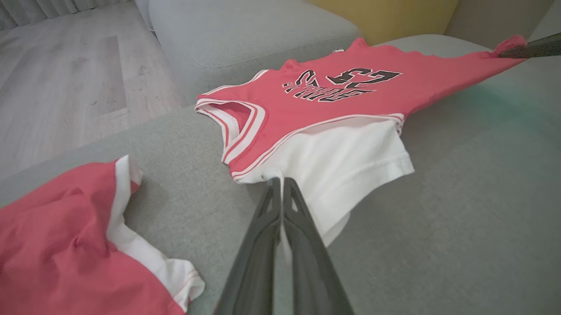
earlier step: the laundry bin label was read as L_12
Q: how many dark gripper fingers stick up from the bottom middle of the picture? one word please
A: two
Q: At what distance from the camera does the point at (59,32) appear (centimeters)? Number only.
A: 181.4
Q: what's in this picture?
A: a red and white sports-style top is stretched out on a grey cushioned surface, with a dark gripper in front of it and another red and white cloth item to the left.
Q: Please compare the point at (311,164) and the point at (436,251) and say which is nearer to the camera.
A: point at (311,164)
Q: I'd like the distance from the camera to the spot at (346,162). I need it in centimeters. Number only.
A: 13.6
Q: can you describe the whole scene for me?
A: a red and white top with black lettering lies on a grey, sofa-like surface, and a dark tool at the right edge seems to be pulling one end of it. another red and white piece of fabric is bunched up on the left, and dark gripper fingers reach in from the bottom. there's pale wood-look flooring at the top left and something yellow at the back.
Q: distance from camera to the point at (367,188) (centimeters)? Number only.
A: 13.0
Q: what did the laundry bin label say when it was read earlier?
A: the laundry bin label said L_12.
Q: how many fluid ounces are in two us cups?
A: two us cups is 16 us fluid ounces.
